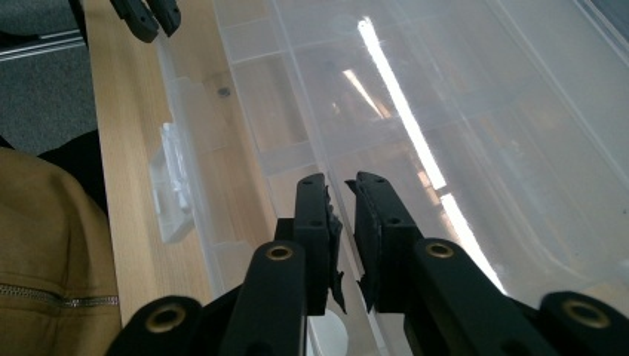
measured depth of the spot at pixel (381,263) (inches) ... 3.1
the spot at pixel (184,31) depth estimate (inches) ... 14.9
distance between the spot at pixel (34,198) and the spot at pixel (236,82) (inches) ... 8.3
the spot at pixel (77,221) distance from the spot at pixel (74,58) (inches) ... 41.6
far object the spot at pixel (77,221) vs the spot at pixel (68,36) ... spot at pixel (68,36)
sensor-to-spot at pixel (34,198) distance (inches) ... 11.1
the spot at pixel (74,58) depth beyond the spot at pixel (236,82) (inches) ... 28.5
